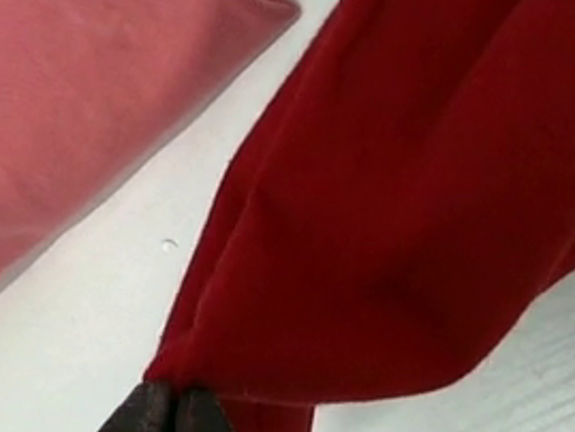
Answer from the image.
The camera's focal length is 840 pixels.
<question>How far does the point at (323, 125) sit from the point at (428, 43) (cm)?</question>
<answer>3.1 cm.</answer>
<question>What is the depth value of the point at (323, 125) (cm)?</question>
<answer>20.7 cm.</answer>
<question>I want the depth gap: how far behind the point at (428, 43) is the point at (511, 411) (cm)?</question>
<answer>3.2 cm.</answer>
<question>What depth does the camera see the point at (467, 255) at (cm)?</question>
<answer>20.3 cm.</answer>
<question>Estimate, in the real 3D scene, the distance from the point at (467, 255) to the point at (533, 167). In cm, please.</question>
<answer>2.5 cm.</answer>
